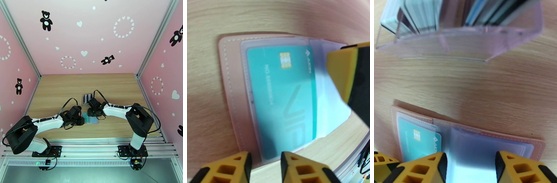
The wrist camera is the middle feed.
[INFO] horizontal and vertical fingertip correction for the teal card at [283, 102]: 0.5 in right / 1.4 in up
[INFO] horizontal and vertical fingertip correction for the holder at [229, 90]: 1.0 in left / 1.9 in up
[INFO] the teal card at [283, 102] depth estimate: 3.7 in
